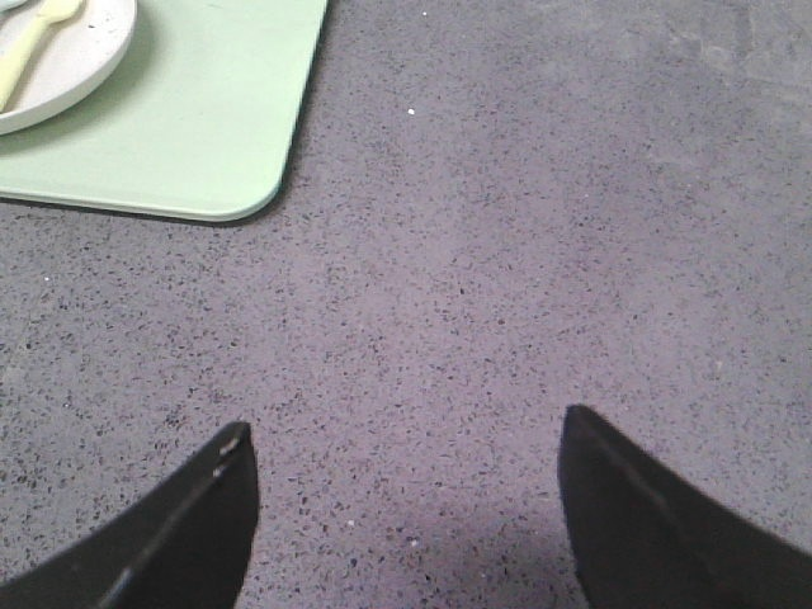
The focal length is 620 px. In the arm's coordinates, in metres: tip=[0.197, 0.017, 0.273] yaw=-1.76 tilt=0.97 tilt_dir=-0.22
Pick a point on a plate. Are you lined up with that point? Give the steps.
Plate: pixel (85, 47)
Where the gripper would land if lowered vertically: (403, 604)
Gap right in the image ≈ -0.207 m
Gap up in the image ≈ 0.334 m
Image right, in the arm's axes = (cos(yaw), sin(yaw)) = (cos(-1.76), sin(-1.76)) = (-0.188, -0.982)
Image up, in the arm's axes = (-sin(yaw), cos(yaw)) = (0.982, -0.188)
Move = gap right · image right + gap up · image up = -0.207 · (-0.188, -0.982) + 0.334 · (0.982, -0.188) = (0.367, 0.140) m
Target = tip + move = (0.197, 0.017) + (0.367, 0.140) = (0.564, 0.157) m
Distance to move = √(0.367² + 0.140²) = 0.393 m
Lined up (within 0.02 m)? 0.393 ≥ 0.02, so no
